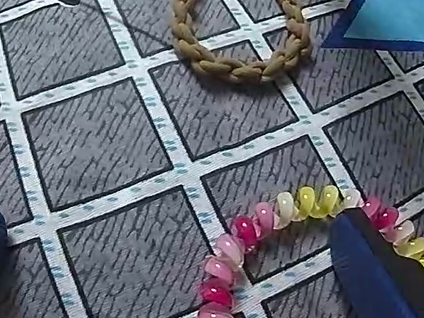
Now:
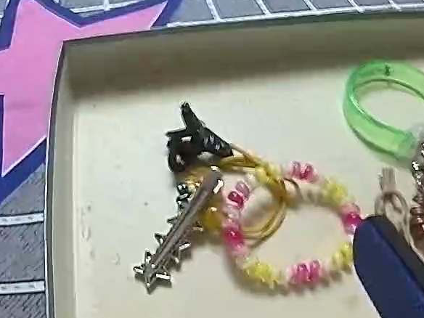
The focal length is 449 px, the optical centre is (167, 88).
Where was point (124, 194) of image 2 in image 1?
out of view
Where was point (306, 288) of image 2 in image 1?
out of view
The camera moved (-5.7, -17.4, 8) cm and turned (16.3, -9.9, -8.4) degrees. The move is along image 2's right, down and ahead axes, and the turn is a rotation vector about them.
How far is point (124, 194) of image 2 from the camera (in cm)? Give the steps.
Match in image 1: out of view, so can't triangulate
Estimated depth ≈ 23.0 cm
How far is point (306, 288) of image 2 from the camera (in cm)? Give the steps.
Match in image 1: out of view, so can't triangulate
Estimated depth ≈ 18.4 cm
